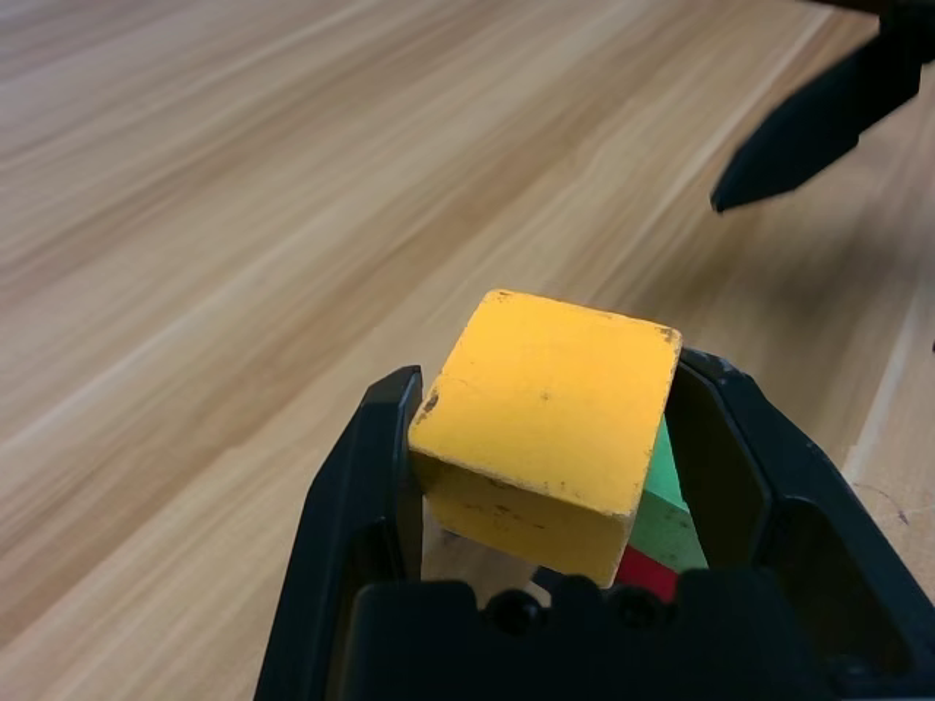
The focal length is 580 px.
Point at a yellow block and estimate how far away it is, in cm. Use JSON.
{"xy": [544, 427], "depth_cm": 9.6}
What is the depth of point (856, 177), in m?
0.364
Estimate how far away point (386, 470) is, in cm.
9.2
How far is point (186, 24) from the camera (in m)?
0.517
